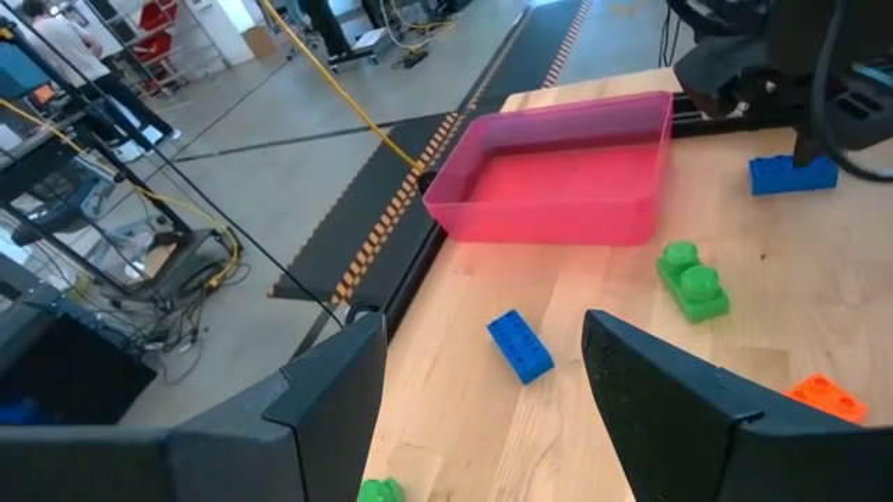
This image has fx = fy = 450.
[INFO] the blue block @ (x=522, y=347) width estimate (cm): 3
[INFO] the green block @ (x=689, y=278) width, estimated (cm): 4
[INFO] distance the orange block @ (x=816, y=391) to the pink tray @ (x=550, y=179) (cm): 35
